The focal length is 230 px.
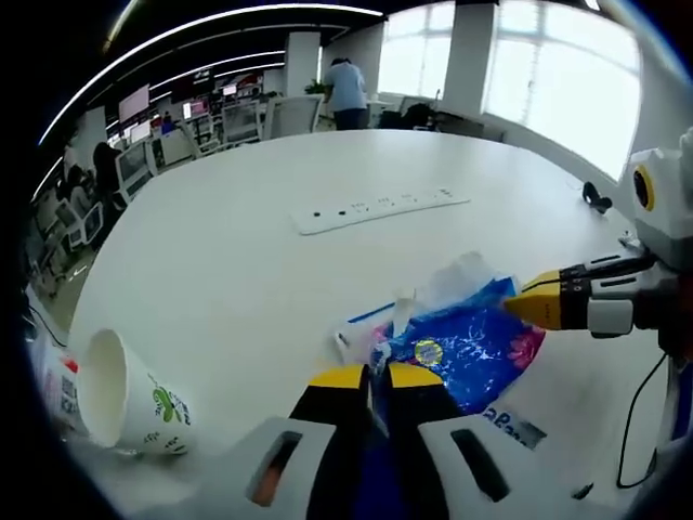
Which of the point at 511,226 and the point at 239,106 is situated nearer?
the point at 511,226

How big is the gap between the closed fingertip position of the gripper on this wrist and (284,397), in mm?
69

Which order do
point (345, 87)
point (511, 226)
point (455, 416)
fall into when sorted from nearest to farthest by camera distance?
point (455, 416) < point (511, 226) < point (345, 87)

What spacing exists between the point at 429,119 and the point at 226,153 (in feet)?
7.378

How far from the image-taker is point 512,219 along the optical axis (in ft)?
1.121

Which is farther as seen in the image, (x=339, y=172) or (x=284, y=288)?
(x=339, y=172)

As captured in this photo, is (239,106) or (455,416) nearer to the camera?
(455,416)

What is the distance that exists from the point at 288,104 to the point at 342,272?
151.0cm

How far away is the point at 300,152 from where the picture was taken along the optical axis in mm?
519

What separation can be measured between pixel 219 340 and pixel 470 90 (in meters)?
3.135

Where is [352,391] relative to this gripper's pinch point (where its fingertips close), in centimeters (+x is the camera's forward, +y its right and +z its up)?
(-4.5, -0.4, 0.2)

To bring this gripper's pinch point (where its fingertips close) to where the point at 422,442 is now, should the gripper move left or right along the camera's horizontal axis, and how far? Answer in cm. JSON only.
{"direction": "right", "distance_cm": 1.8}

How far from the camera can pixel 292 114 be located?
1.246m

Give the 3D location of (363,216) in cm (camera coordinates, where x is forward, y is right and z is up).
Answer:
(30.0, -0.6, 6.7)

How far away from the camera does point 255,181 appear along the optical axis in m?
0.381

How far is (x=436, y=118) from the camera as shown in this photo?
7.194 feet

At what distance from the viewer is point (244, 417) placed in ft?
0.381

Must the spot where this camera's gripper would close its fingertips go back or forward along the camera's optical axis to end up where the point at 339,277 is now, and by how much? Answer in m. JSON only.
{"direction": "forward", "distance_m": 0.094}

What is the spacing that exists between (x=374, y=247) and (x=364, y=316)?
0.092 m

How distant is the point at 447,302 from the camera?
155mm

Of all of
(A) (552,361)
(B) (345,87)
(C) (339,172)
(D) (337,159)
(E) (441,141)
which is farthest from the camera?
(B) (345,87)

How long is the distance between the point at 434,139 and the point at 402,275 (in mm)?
774

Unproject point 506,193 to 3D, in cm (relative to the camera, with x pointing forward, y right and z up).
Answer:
(43.1, 31.1, 16.6)

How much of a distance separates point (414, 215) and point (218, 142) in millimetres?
2639

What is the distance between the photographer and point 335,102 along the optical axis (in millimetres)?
2237

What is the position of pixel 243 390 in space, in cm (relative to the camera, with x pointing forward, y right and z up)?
(13.1, -9.1, -9.0)

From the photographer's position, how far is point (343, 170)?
42.2 cm
